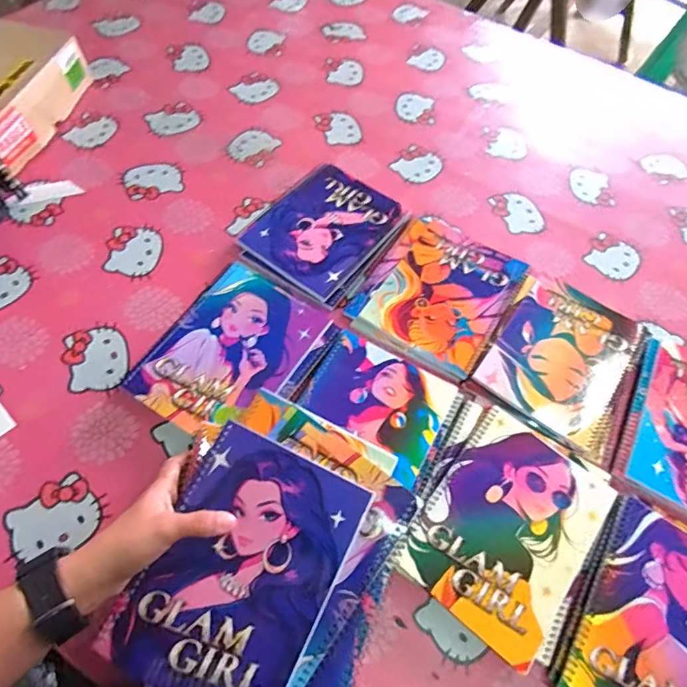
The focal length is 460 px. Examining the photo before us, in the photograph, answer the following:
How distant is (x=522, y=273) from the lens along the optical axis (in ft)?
1.969

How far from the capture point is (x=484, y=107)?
2.672ft

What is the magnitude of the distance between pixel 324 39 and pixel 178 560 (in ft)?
3.024

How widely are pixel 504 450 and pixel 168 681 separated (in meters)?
0.371

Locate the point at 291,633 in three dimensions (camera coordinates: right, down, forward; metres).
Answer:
(-0.041, 0.229, 0.358)

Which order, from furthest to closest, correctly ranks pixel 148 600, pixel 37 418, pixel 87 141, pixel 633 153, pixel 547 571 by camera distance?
pixel 633 153, pixel 87 141, pixel 37 418, pixel 547 571, pixel 148 600

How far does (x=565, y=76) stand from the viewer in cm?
89.1

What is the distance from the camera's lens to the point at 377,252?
609 millimetres

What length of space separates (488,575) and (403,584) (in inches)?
3.14

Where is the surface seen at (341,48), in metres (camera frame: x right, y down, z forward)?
(-0.003, -0.561, 0.868)

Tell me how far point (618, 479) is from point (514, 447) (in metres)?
0.119

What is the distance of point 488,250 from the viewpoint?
62.0 centimetres

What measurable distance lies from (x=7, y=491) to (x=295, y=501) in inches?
11.67

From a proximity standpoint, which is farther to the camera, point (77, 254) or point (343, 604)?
point (77, 254)

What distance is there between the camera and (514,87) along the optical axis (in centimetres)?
84.9

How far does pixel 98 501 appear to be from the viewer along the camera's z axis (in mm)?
452

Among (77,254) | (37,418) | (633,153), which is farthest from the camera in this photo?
(633,153)

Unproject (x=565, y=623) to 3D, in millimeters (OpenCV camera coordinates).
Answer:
(203, 256, 416)

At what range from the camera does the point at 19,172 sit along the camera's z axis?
63.8 cm

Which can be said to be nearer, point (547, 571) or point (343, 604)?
point (343, 604)

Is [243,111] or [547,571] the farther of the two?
[243,111]

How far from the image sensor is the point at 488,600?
16.42 inches

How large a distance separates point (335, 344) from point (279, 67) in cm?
58.3
